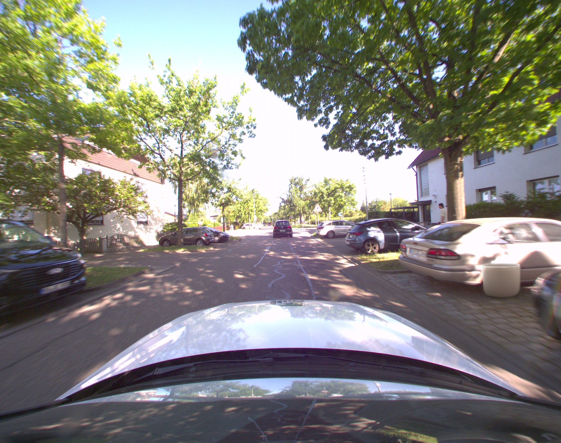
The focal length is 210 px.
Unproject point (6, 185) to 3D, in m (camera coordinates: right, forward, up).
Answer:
(-12.67, 9.57, 1.55)

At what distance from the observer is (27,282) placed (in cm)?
372

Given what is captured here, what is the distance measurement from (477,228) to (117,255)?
584 inches

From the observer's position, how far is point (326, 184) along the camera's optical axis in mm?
22467

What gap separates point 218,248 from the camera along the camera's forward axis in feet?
46.9

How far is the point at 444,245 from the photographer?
4025 millimetres

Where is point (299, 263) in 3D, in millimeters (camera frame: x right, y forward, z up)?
(528, 7445, -1516)

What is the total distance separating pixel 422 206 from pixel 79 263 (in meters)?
25.2

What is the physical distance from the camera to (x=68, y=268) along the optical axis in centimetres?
445

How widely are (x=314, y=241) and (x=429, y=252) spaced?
453 inches

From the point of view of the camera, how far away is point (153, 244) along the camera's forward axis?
17.5 meters

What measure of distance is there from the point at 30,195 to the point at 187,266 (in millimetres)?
11350

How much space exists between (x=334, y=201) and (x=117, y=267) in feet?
60.3

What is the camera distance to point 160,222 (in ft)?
77.0

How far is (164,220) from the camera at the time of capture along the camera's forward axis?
24.2 meters

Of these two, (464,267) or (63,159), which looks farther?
(63,159)

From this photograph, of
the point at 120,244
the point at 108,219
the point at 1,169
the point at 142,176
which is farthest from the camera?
the point at 142,176

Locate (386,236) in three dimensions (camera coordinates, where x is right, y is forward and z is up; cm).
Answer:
(431, 883, -66)

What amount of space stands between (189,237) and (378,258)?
42.8 feet

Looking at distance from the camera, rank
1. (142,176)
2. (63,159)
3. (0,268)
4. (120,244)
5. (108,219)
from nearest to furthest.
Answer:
(0,268) < (63,159) < (120,244) < (108,219) < (142,176)

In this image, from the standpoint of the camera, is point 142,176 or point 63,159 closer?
point 63,159

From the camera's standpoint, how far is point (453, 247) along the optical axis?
3.97 metres
